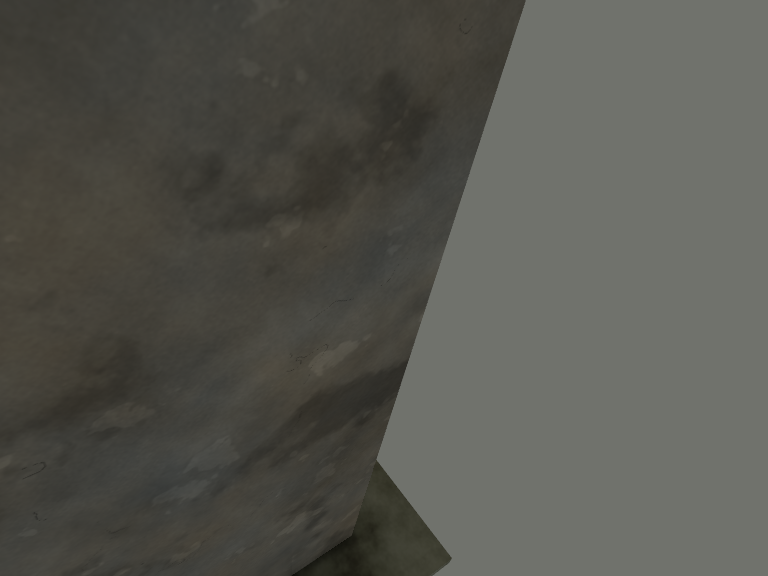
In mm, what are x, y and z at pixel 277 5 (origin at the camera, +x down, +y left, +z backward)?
(-370, 139, -792)

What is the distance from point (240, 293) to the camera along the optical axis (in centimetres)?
112.1

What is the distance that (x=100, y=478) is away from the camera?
122.6cm

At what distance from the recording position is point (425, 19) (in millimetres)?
965

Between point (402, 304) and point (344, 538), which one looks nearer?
point (402, 304)

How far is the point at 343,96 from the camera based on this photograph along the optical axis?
3.163 feet

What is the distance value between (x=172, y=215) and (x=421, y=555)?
2165 mm

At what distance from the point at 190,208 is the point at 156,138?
137 millimetres

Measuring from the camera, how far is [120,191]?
828 mm

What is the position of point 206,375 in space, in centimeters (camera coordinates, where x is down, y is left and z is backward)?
(17.6, 35.8, -122.1)

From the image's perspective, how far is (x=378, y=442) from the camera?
2077 millimetres

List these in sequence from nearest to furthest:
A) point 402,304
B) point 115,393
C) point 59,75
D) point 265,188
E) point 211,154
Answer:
point 59,75, point 211,154, point 265,188, point 115,393, point 402,304

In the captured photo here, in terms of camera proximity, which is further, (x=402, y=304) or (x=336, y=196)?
(x=402, y=304)

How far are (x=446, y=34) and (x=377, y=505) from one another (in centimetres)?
222.1

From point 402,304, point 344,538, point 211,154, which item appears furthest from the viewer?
point 344,538

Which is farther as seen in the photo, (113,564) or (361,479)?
(361,479)

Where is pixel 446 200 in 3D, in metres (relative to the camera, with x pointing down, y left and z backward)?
(-0.195, -0.139, -1.349)

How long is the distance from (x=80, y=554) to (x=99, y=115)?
107.8 cm

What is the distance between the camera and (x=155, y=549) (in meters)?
1.574

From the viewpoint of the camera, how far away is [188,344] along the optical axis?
1.124 metres

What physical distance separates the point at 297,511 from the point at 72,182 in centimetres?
153.6

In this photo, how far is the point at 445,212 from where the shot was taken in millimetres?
1379

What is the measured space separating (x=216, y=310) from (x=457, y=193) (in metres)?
0.590
